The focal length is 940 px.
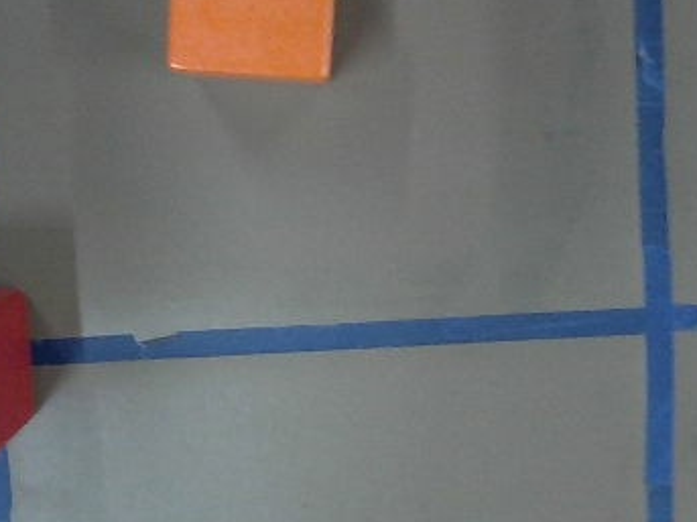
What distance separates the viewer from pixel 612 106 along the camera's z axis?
334 millimetres

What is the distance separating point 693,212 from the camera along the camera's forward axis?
1.114 feet

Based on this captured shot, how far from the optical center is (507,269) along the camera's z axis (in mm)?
342

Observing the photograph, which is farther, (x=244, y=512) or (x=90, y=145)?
(x=244, y=512)

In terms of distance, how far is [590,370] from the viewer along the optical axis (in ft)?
1.141

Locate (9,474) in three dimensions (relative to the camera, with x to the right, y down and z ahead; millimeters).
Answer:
(-128, 80, 350)

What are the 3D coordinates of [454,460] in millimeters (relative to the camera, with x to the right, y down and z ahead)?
(39, 74, 352)

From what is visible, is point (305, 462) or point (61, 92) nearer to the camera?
point (61, 92)

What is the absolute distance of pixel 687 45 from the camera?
331 mm

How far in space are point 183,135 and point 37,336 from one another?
9.2 centimetres

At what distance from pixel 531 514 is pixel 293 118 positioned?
0.171 metres

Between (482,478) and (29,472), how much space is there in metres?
0.170

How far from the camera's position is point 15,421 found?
324 mm

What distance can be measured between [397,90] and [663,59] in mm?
93

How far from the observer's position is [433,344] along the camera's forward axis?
0.345 metres

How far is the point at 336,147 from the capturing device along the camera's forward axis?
334mm

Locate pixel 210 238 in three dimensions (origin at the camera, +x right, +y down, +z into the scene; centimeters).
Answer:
(-5.0, -0.8, 33.8)

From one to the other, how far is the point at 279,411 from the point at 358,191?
0.283ft

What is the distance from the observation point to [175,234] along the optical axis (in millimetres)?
338

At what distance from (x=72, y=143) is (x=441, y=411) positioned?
16.6 cm
